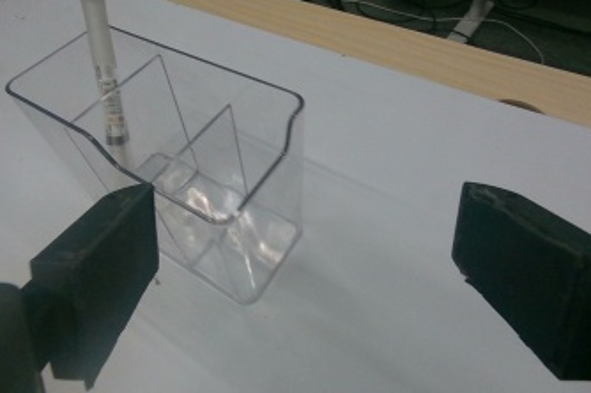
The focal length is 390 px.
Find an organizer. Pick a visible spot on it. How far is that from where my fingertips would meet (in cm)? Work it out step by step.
Where the fingertips would meet: pixel (300, 202), depth ≈ 11.2 cm
Organizer: pixel (285, 172), depth ≈ 17.4 cm
Forward = object depth - fingertip depth = 17.4 - 11.2 = 6.2 cm
Right of the fingertips ≈ -0.2 cm
Down from the fingertips ≈ -1.0 cm
Total distance = √(forward² + right² + down²) = √(6.2² + (-0.2)² + (-1.0)²) = 6.3 cm
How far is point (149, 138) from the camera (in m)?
0.26
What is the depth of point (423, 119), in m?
0.29
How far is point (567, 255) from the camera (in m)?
0.07
